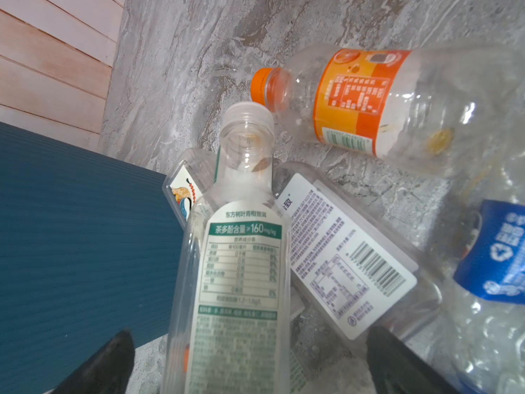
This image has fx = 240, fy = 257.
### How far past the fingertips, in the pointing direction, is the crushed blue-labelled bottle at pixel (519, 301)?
0.012 m

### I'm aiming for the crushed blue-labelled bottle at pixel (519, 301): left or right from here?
right

